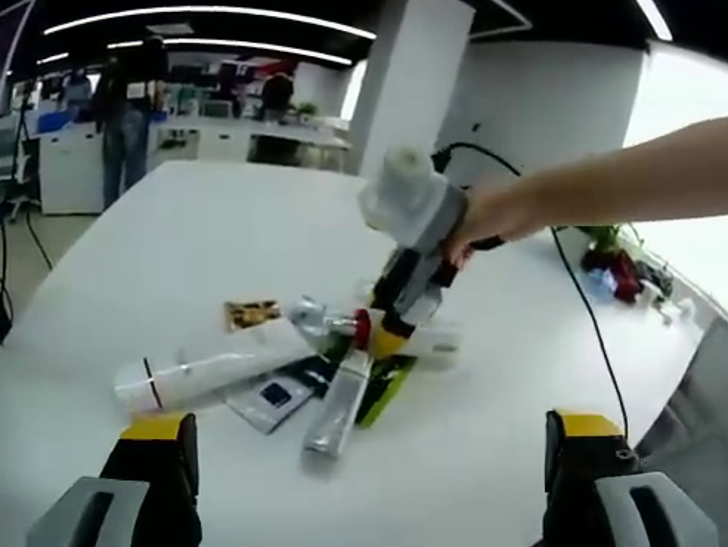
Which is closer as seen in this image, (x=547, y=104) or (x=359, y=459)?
(x=359, y=459)

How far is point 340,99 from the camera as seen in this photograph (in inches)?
215.90

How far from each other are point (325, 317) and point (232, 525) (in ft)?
0.785

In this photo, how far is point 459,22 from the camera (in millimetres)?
2106

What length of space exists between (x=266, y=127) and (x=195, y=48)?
408.4 centimetres

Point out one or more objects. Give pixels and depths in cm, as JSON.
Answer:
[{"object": "round white table", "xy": [301, 540], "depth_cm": 14.4}, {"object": "white pillar", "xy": [409, 74], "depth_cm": 234.0}]

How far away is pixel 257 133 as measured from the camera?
6.826 feet

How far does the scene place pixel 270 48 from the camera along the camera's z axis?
4514mm

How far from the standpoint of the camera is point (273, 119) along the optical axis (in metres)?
3.059

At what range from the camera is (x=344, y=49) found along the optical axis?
474.9 centimetres

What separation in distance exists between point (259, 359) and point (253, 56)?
637.5cm

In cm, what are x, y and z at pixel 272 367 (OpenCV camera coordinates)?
(-8.1, 8.3, 26.0)

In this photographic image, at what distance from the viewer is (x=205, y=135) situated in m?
1.894

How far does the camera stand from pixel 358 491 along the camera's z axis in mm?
188

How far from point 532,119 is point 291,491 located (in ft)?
10.299

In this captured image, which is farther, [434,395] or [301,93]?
[301,93]

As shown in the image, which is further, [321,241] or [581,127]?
[581,127]

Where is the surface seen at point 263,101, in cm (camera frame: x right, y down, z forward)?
(-127.6, -220.9, 342.0)
